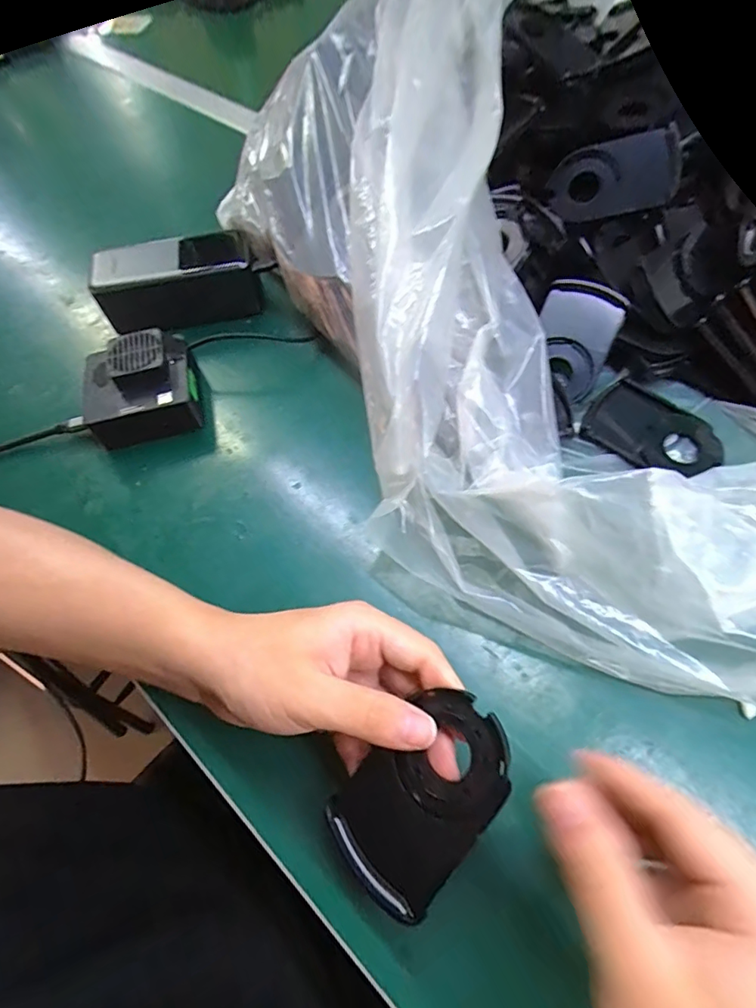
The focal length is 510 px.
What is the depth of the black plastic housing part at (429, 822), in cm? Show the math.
Endpoints: (493, 715), (362, 883)
Real size ≈ 9.4 cm
Size in the image = √((493 - 362)² + (883 - 715)²) = 213 px
Distance from the camera = focal length · real size / size in the image = 510 · 9.4 / 213 = 22.5 cm
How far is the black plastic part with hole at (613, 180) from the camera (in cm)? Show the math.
Endpoints: (548, 193), (681, 161)
Real size ≈ 10.9 cm
Size in the image = √((681 - 548)² + (193 - 161)²) = 137 px
Distance from the camera = focal length · real size / size in the image = 510 · 10.9 / 137 = 40.6 cm
